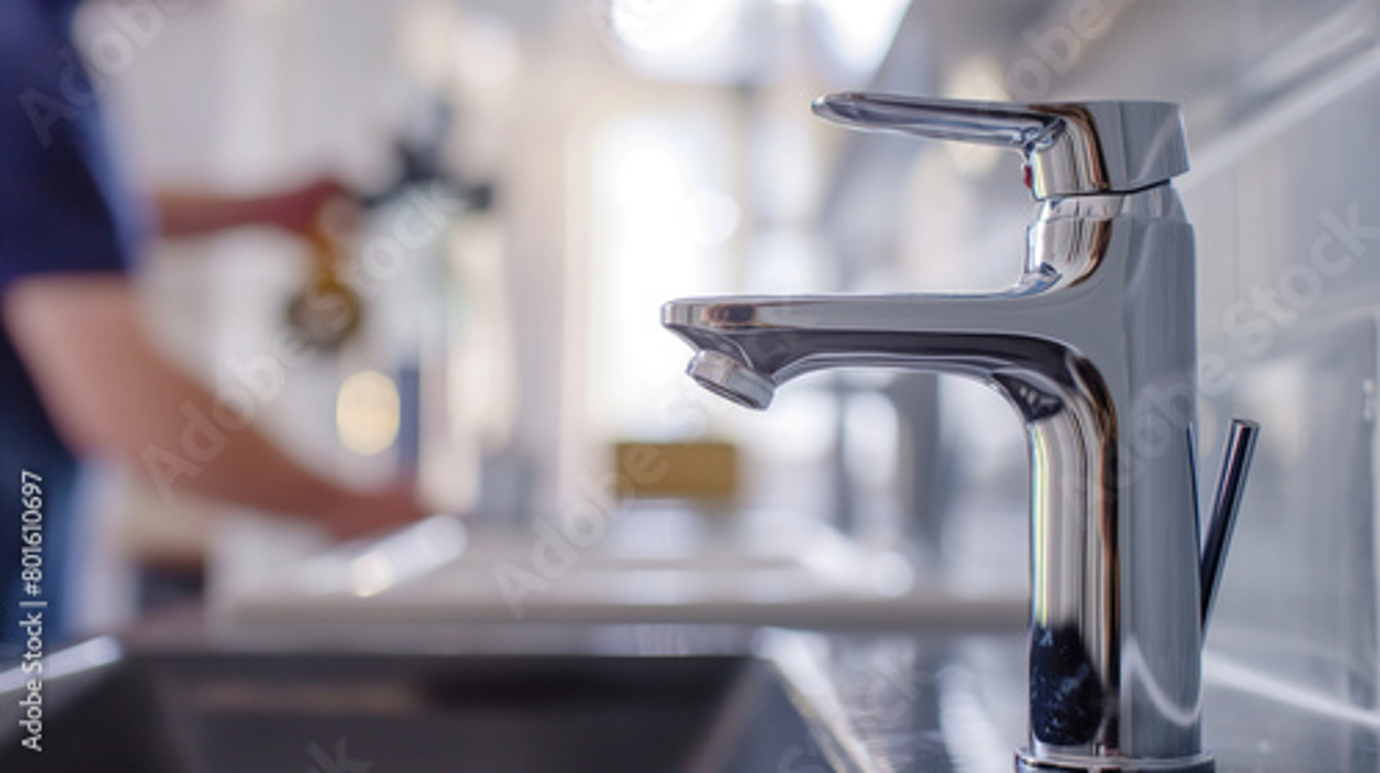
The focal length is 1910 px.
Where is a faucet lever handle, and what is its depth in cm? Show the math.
Location: (1039, 136)
Edges: (815, 103), (1188, 158)
Size in pixels = √((1188 − 815)² + (158 − 103)²) = 377 px
Actual size ≈ 11.0 cm
Distance = focal length × actual size / size in pixels = 1910 × 11.0 / 377 = 55.7 cm
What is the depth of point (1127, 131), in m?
0.554
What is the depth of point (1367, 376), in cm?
60.2
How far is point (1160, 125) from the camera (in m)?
0.555
